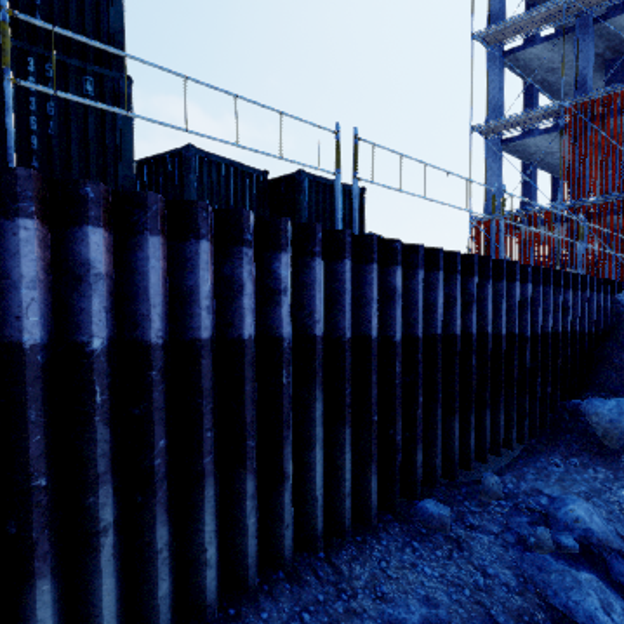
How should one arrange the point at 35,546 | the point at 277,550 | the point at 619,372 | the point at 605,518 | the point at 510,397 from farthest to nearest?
1. the point at 619,372
2. the point at 510,397
3. the point at 605,518
4. the point at 277,550
5. the point at 35,546

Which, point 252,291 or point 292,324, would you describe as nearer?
point 252,291

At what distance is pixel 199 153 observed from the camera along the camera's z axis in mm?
11979

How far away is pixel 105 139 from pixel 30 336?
521cm

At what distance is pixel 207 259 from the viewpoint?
16.9ft

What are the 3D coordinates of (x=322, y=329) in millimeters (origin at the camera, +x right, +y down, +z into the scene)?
(115, 230, 6209)

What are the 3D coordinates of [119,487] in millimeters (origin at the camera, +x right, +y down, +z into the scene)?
(-1622, 1494, 4539)

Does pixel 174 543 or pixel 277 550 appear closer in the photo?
pixel 174 543

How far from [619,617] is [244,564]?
431 cm

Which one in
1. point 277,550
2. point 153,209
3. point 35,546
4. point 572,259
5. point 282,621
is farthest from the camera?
point 572,259

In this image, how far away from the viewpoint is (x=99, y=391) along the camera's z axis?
4360 mm

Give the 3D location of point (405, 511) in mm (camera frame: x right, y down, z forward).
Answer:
(1254, 2703, 7180)

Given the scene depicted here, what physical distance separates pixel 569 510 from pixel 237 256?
5.72 meters

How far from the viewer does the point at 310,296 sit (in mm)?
6145

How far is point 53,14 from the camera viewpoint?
9.36 m

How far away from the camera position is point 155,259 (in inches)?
188

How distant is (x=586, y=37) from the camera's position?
972 inches

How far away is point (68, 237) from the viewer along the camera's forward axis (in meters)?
4.37

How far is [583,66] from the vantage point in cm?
2471

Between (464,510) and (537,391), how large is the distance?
386 centimetres

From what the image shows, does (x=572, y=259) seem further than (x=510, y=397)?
Yes

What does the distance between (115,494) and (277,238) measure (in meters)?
2.90

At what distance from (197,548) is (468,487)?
14.9 ft
